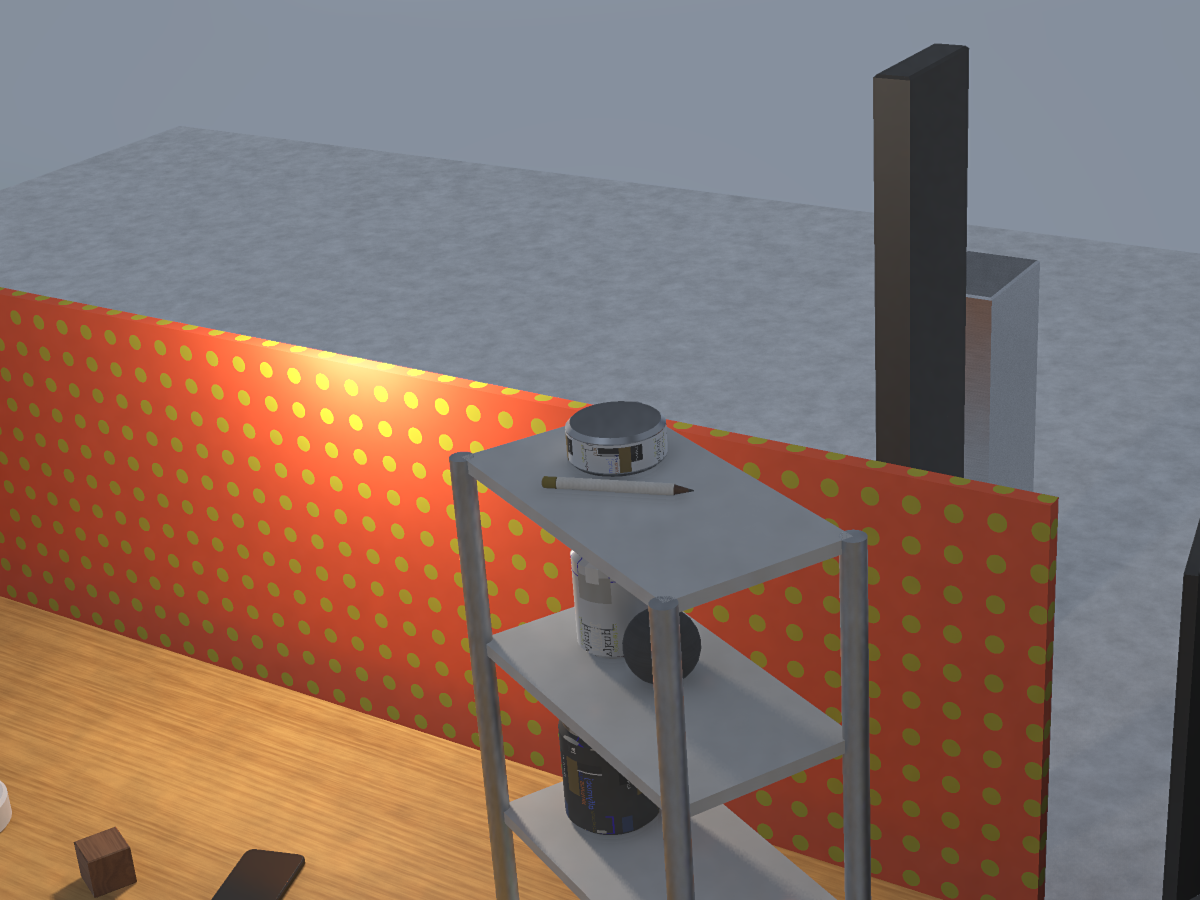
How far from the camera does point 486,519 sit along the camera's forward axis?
7.201 feet

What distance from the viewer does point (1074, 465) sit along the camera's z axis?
4.540m

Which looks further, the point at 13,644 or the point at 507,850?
the point at 13,644

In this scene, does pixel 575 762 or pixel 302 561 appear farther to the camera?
pixel 302 561

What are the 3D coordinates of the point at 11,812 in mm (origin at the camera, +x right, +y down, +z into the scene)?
(-662, 408, 2190)

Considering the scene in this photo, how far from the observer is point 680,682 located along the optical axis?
142.9cm

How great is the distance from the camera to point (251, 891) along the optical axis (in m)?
2.024

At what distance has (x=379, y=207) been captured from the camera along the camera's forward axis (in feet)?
22.235

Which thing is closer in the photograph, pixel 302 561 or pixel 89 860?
pixel 89 860

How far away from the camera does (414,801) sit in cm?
216.7

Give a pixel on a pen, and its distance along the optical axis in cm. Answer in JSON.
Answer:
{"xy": [613, 486], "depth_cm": 157.7}

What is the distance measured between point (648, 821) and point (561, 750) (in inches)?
4.05

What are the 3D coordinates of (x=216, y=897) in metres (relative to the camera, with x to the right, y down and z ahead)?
(-0.398, 0.464, 2.018)

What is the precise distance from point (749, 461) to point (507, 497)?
1.379 ft

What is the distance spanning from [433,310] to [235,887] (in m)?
3.858

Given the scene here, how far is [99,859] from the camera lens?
2030 millimetres

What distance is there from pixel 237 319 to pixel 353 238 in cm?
76.6

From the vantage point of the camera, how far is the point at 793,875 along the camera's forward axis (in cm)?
169.1
